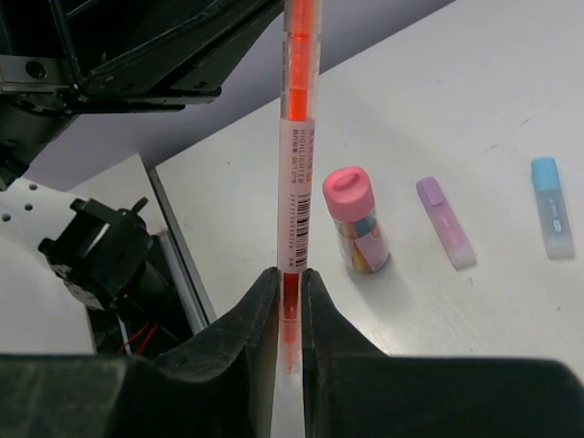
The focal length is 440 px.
I'd like the distance from the camera to the spot at pixel x=427, y=222.
474 millimetres, roughly.
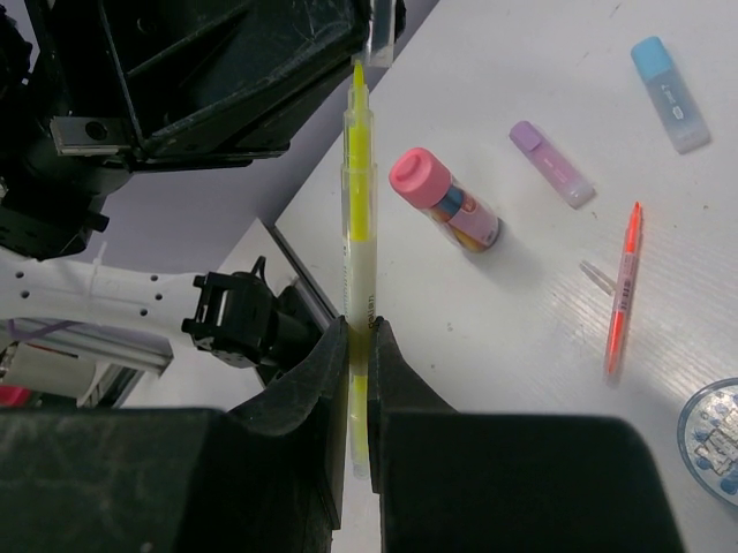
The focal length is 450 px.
I'd like the distance from the camera to the spot at pixel x=46, y=57.
140 millimetres, roughly.
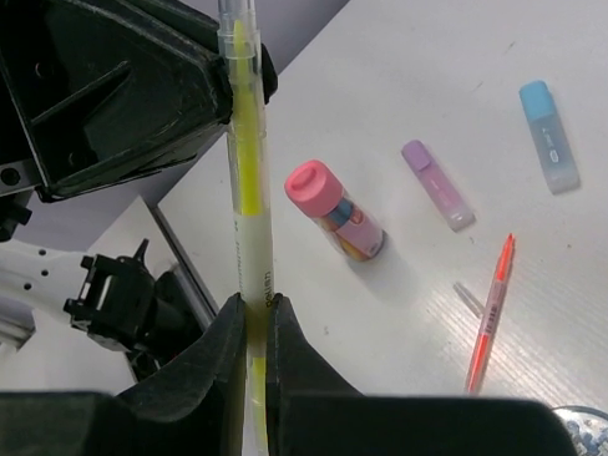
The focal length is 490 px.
I'd like the distance from the camera to the spot at pixel x=146, y=211.
749 millimetres, roughly.
